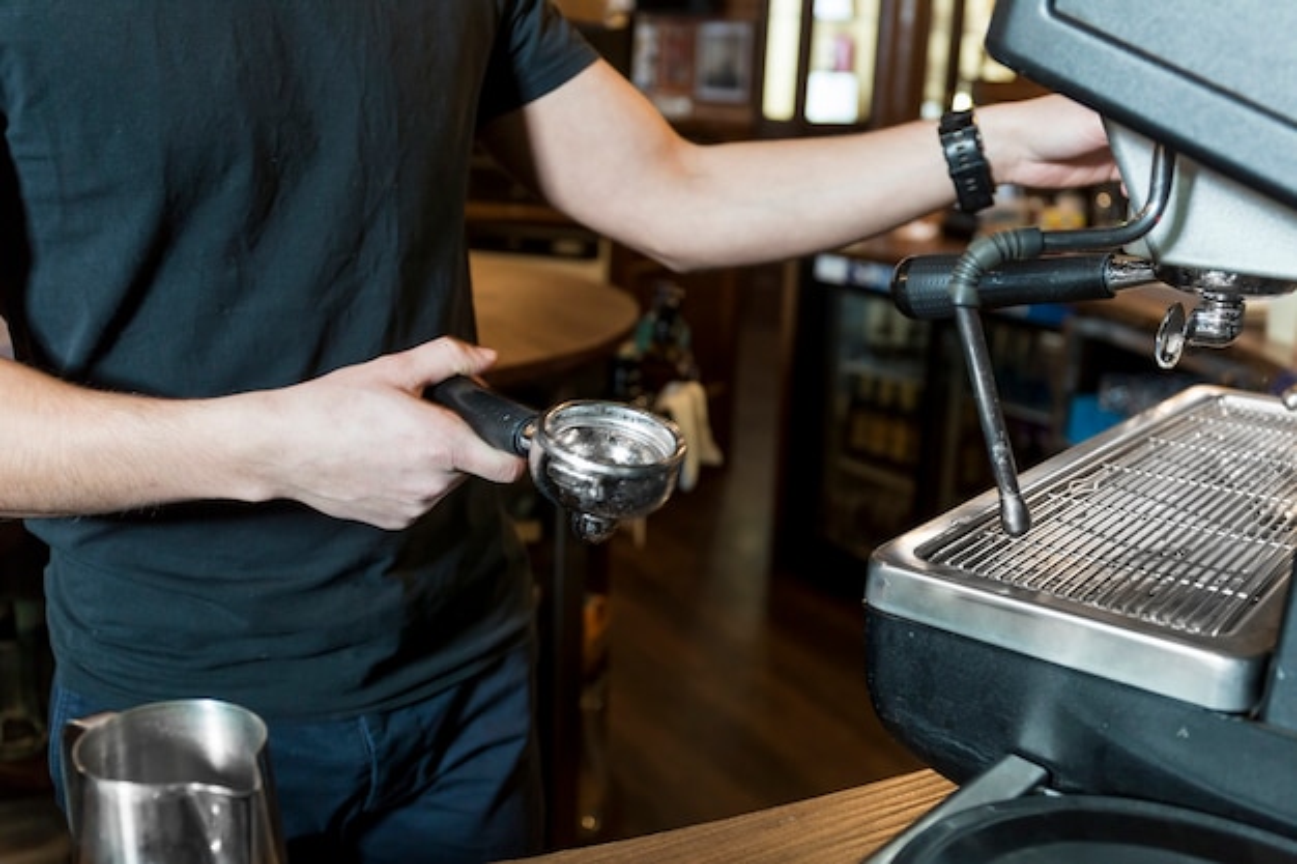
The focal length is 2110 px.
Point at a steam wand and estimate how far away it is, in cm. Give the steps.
Location: (972, 324)
Endpoints: (1001, 523), (1159, 146)
Span in pixels = √((1159 - 1001)² + (523 - 146)²) = 409 px
Real span ≈ 17.6 cm
Depth = focal length · real span / span in pixels = 2110 · 17.6 / 409 = 90.8 cm
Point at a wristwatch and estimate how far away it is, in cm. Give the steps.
Location: (966, 160)
Endpoints: (954, 112), (978, 208)
Span in pixels = √((978 - 954)² + (208 - 112)²) = 99 px
Real span ≈ 5.9 cm
Depth = focal length · real span / span in pixels = 2110 · 5.9 / 99 = 125.7 cm
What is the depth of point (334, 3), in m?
1.163
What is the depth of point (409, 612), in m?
1.217
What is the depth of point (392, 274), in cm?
119.3
